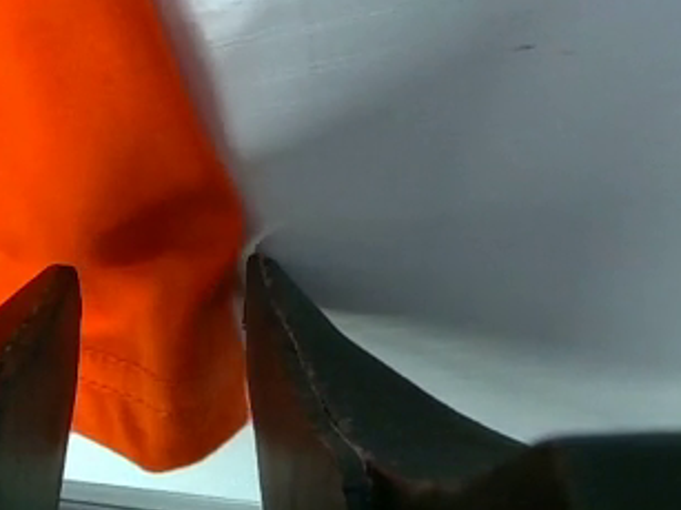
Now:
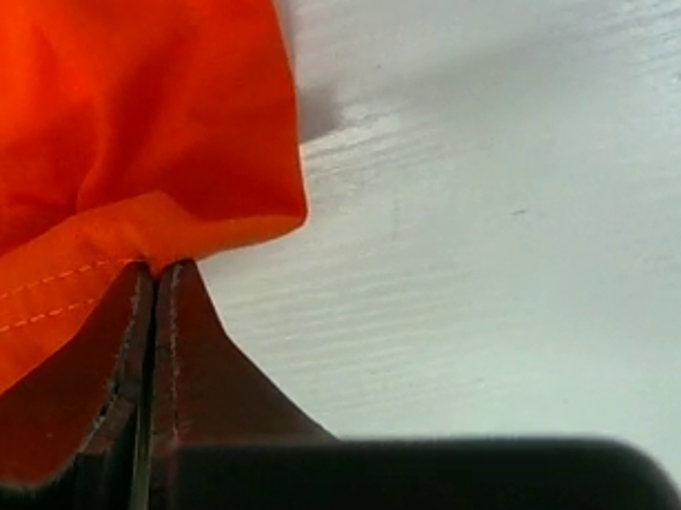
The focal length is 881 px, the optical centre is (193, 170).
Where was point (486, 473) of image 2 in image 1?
on the gripper
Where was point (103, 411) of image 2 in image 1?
on the gripper
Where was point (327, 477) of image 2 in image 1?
on the gripper
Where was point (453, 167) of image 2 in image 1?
out of view
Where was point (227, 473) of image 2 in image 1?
on the gripper
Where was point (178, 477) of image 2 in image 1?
on the gripper
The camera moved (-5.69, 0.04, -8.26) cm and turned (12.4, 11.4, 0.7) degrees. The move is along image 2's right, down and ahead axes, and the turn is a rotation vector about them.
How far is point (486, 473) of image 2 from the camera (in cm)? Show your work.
Same point in image 1: it moves with the camera, so can't triangulate
Depth by eye: about 3.3 cm
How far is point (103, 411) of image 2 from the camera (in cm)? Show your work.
Same point in image 1: it moves with the camera, so can't triangulate
Depth by eye: about 8.5 cm
